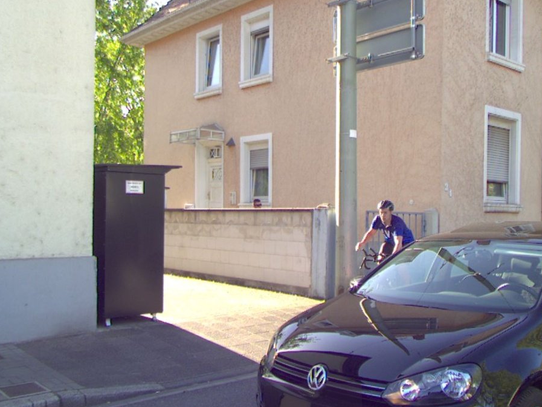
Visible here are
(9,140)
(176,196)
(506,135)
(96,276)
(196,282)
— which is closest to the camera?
(9,140)

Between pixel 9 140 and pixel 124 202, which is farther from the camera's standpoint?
pixel 124 202

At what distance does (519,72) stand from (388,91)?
3505mm

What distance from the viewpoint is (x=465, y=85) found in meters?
12.9

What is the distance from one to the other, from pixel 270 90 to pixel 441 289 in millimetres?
11381

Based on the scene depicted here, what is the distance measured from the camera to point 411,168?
12.9 m

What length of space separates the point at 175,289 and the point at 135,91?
21244 millimetres

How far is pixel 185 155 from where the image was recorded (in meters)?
19.1

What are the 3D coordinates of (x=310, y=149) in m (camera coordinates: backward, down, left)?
(-15.00, -1.29, -0.97)

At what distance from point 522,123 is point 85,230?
445 inches

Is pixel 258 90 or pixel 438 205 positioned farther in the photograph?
pixel 258 90

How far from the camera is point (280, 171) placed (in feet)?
51.8

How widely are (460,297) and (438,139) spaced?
24.6ft

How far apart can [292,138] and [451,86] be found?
4.36m

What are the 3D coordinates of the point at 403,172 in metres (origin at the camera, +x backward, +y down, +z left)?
(-13.02, -0.64, -2.81)

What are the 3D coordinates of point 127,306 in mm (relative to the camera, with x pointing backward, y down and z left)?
(-7480, 1251, 1822)

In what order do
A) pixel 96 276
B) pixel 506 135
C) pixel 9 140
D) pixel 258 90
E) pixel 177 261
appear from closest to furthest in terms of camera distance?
pixel 9 140, pixel 96 276, pixel 177 261, pixel 506 135, pixel 258 90

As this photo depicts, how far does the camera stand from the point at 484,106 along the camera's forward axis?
13.4 m

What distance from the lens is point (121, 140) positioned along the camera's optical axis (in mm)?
27869

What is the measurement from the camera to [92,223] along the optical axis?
7501 millimetres

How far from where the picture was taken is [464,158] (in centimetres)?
1287

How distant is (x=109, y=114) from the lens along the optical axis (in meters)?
28.0
